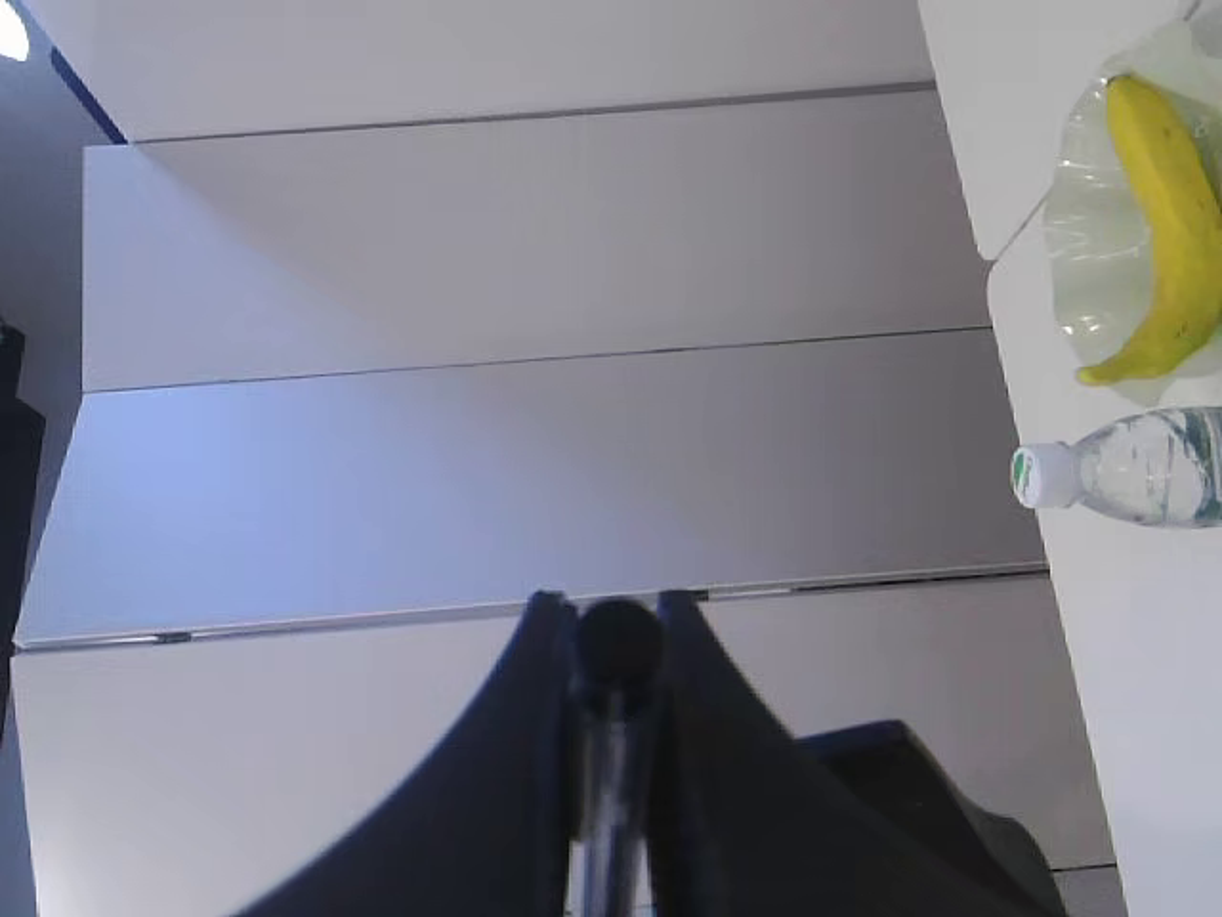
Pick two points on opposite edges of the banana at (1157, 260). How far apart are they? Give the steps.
True span ≈ 16.9 cm
Opposite edges: (1146, 378), (1173, 105)
Span in the image = √((1173 − 1146)² + (378 − 105)²) = 274 px
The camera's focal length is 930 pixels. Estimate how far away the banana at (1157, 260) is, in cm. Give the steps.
Depth = focal length × true span / span in the image = 930 × 16.9 / 274 = 57.4 cm
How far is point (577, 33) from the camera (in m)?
1.41
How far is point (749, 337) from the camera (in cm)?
146.7
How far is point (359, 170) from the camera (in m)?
1.52
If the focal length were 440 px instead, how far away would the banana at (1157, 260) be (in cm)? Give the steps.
Depth = focal length × true span / span in the image = 440 × 16.9 / 274 = 27.1 cm
